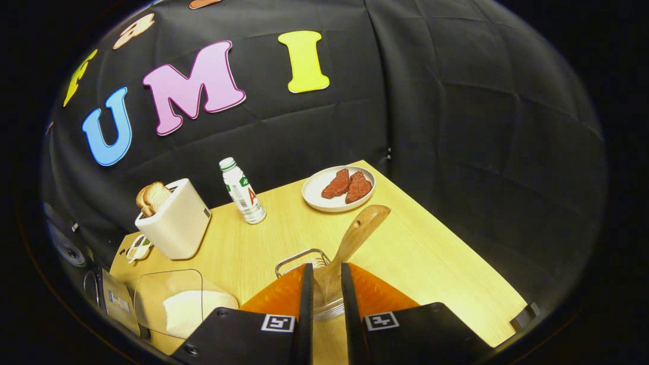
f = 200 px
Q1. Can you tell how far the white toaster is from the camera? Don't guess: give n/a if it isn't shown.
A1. 35.5 cm

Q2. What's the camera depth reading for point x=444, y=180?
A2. 72.7 cm

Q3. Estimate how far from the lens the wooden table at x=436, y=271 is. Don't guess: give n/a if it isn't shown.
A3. 25.6 cm

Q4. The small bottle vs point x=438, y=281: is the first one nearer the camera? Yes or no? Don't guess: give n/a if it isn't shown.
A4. no

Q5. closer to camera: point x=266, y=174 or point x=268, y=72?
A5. point x=268, y=72

